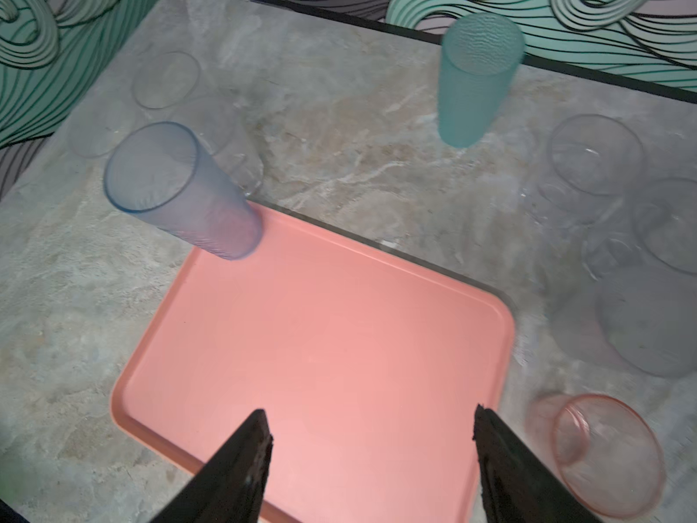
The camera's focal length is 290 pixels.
how far apart the point at (393, 62) and the point at (537, 413)
In inches, please.
18.1
Say the depth of the point at (537, 413). In inches, please.
10.4
From this vantage point, how far off is the point at (436, 67)? In inches, please.
16.8
